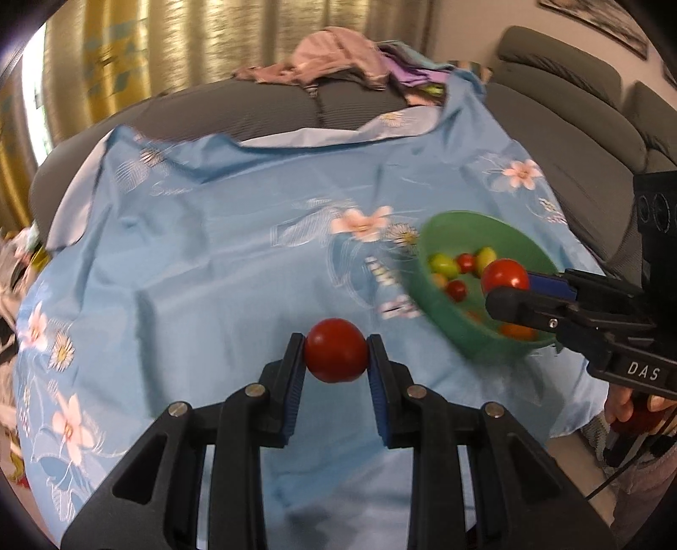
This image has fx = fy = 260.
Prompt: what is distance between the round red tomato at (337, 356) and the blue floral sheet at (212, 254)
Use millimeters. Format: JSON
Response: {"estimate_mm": 248}

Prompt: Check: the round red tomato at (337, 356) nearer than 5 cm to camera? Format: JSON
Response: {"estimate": false}

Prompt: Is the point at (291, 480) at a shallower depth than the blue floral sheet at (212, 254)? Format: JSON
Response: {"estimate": true}

